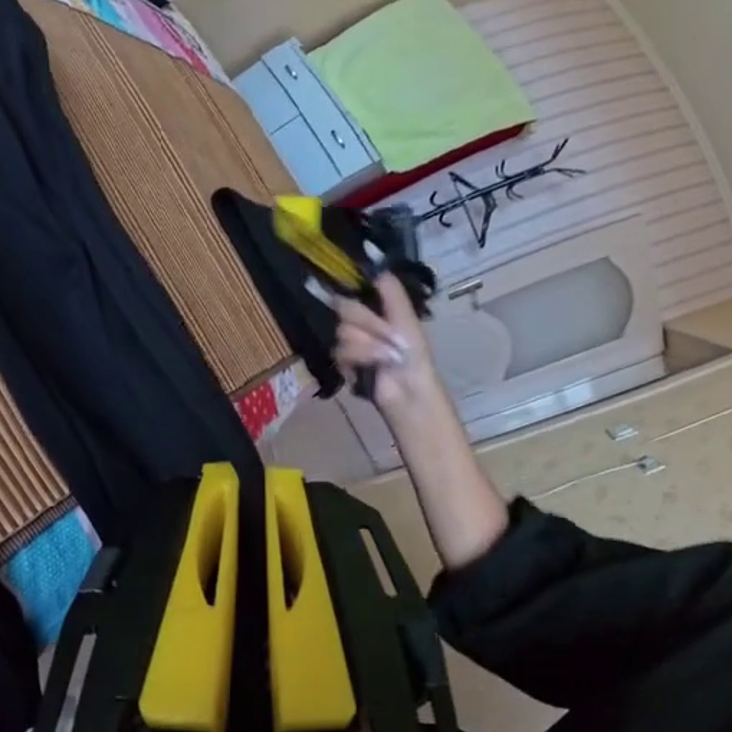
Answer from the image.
Operator: Along the viewing direction, how far away is the surface at (318, 708)?
Robot: 5.0 cm
Operator: What's the distance to the surface at (495, 145) from the camera position?
Robot: 225.5 cm
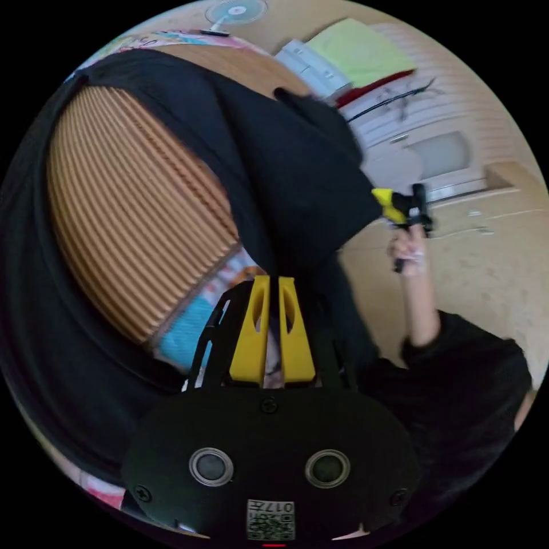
Operator: Along the viewing direction, how far away is the surface at (254, 362)?
Robot: 6.5 cm
Operator: What's the distance to the surface at (136, 241) from the camera position?
Robot: 11.9 cm
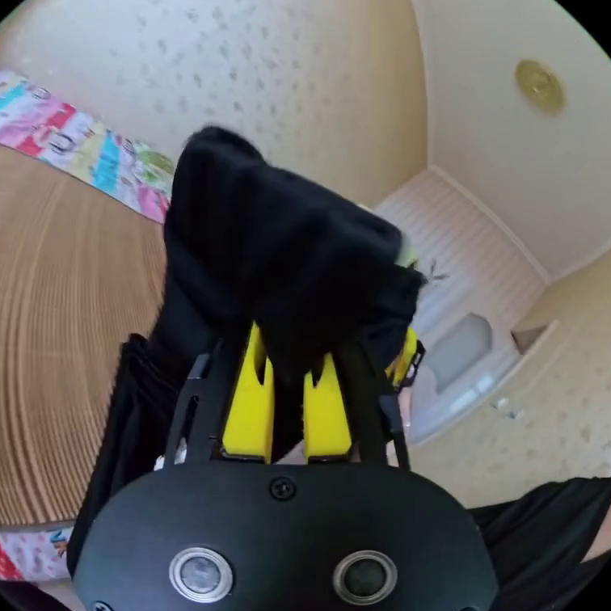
Operator: Along the viewing direction, how far away is the surface at (333, 445)?
Robot: 6.1 cm
Operator: What's the distance to the surface at (437, 309) from the camera position?
Robot: 227.9 cm
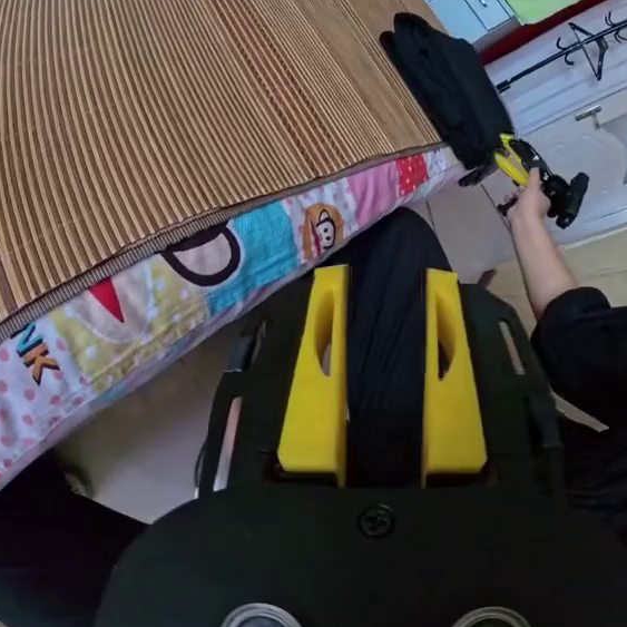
Operator: Along the viewing direction, how far away is the surface at (532, 42)?
Robot: 128.1 cm
Operator: What's the distance to the surface at (404, 384) from the camera position?
Robot: 40.4 cm
